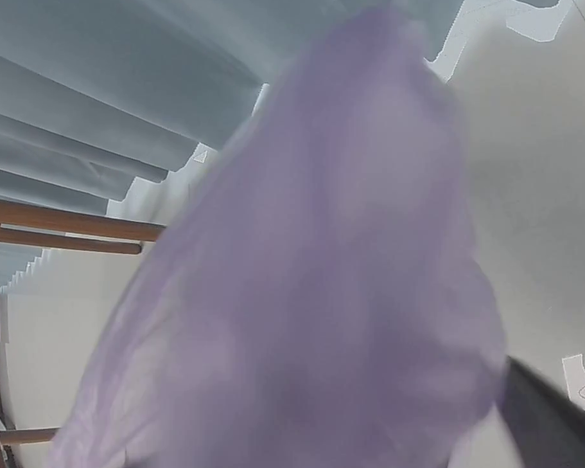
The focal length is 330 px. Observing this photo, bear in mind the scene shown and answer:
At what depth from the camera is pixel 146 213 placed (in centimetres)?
83.6

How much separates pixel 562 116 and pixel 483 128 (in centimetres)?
10.0

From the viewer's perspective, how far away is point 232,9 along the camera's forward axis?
333mm

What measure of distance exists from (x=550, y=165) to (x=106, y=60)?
56.8cm

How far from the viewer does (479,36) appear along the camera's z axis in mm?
358

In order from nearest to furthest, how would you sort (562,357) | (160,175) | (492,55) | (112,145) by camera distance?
(562,357) → (492,55) → (112,145) → (160,175)

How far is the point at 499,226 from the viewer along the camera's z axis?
1.096ft

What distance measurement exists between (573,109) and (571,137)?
0.121ft

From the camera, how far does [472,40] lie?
0.364m

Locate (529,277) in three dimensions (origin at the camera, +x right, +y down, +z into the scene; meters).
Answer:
(0.259, 0.055, 0.307)

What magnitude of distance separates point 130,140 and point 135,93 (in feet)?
0.638

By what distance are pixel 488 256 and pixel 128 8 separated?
553 mm

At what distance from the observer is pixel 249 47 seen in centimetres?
39.9

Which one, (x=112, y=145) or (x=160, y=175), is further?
(x=160, y=175)

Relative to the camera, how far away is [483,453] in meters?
0.324

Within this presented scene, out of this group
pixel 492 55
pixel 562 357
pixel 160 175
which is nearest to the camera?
pixel 562 357

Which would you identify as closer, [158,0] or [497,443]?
[497,443]

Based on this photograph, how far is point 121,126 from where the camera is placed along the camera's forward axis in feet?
1.901

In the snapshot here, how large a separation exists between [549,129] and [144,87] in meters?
0.535

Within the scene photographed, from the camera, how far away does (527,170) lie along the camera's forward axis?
1.034 feet

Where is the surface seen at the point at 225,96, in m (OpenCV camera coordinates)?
(-0.120, -0.225, 0.544)

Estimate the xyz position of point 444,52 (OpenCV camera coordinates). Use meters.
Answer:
(0.203, -0.258, 0.392)
